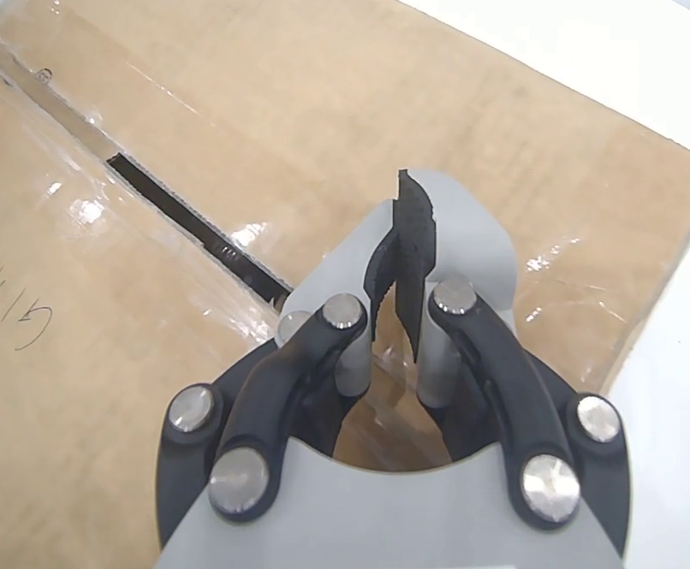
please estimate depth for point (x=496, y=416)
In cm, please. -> 7.0 centimetres
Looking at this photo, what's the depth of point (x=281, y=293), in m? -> 0.132 metres
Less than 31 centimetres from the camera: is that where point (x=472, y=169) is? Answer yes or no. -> yes
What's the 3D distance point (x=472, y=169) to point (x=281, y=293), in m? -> 0.073 metres
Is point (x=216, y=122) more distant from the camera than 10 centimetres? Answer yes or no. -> yes
